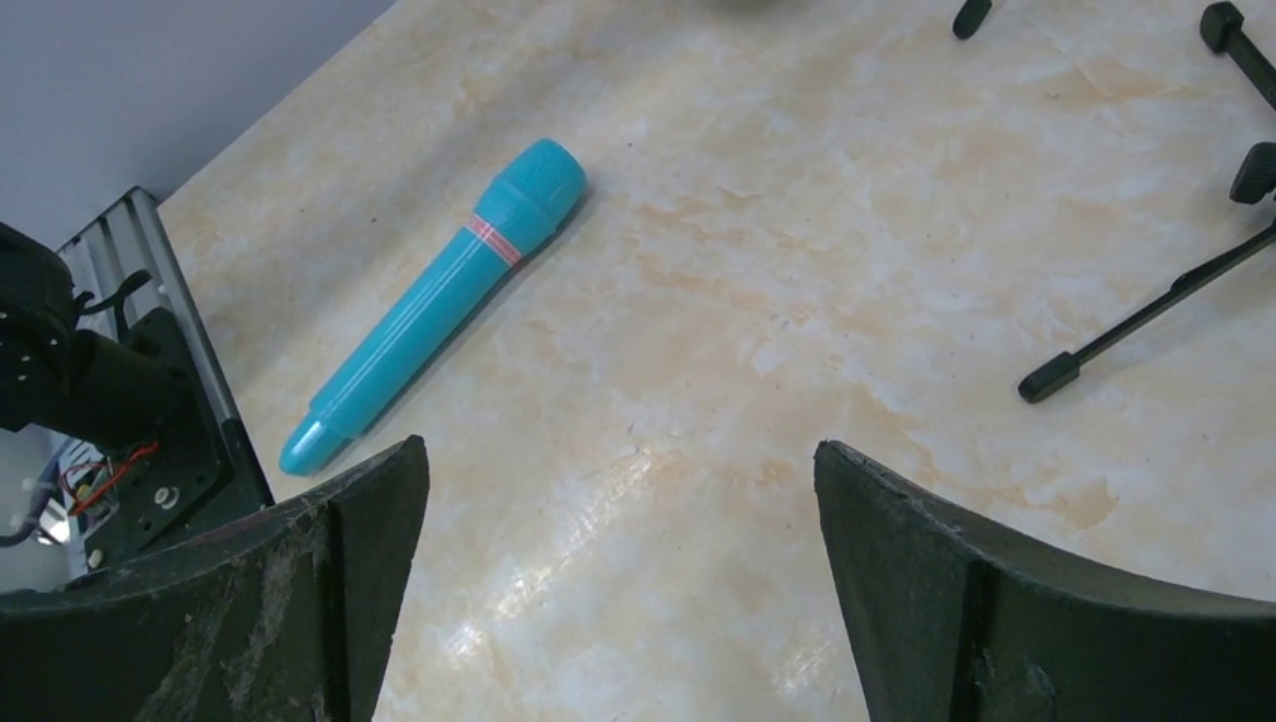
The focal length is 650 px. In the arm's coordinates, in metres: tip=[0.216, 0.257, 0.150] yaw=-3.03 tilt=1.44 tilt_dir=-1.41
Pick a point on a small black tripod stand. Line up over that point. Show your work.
Small black tripod stand: pixel (1225, 38)
Going straight down, the gripper lands at: (743, 590)
Offset right in the image ≈ 0.243 m
Offset up in the image ≈ 0.215 m
Image right, in the arm's axes = (cos(yaw), sin(yaw)) = (cos(-3.03), sin(-3.03)) = (-0.994, -0.111)
Image up, in the arm's axes = (-sin(yaw), cos(yaw)) = (0.111, -0.994)
Move = offset right × image right + offset up × image up = 0.243 × (-0.994, -0.111) + 0.215 × (0.111, -0.994) = (-0.218, -0.241) m
Goal = tip + move = (0.216, 0.257) + (-0.218, -0.241) = (-0.002, 0.016) m
Length of the move = √((-0.218)² + (-0.241)²) = 0.325 m
Already lined up (within 0.02 m)? 0.325 ≥ 0.02, so no
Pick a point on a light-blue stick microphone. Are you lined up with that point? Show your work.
Light-blue stick microphone: pixel (528, 199)
Going straight down, the gripper lands at: (743, 590)
Offset right in the image ≈ -0.091 m
Offset up in the image ≈ 0.207 m
Image right, in the arm's axes = (cos(yaw), sin(yaw)) = (cos(-3.03), sin(-3.03)) = (-0.994, -0.111)
Image up, in the arm's axes = (-sin(yaw), cos(yaw)) = (0.111, -0.994)
Move = offset right × image right + offset up × image up = -0.091 × (-0.994, -0.111) + 0.207 × (0.111, -0.994) = (0.113, -0.196) m
Goal = tip + move = (0.216, 0.257) + (0.113, -0.196) = (0.329, 0.061) m
Length of the move = √(0.113² + (-0.196)²) = 0.226 m
Lined up (within 0.02 m)? 0.226 ≥ 0.02, so no
